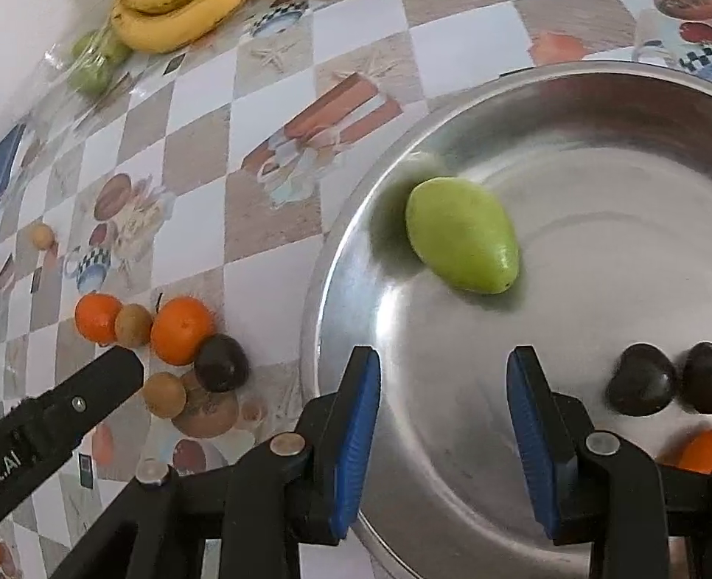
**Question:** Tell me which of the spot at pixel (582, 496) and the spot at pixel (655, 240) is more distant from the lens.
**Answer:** spot at pixel (655, 240)

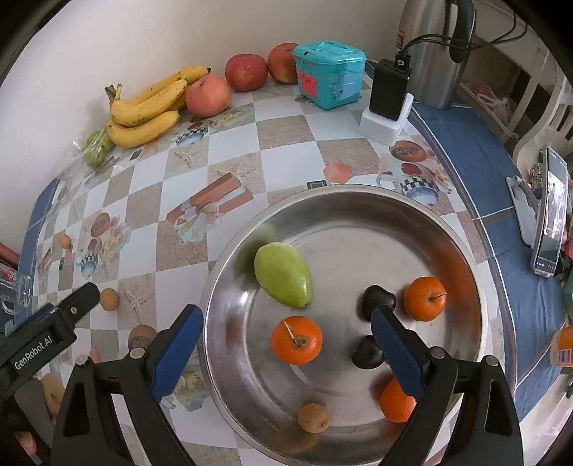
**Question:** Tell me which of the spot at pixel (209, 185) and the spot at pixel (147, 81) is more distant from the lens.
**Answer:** spot at pixel (147, 81)

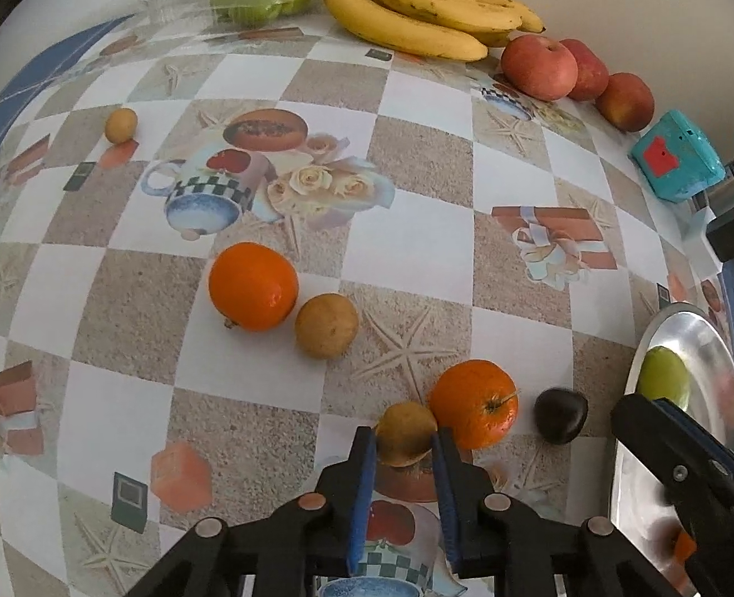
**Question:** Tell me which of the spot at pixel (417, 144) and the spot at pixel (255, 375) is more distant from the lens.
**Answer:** spot at pixel (417, 144)

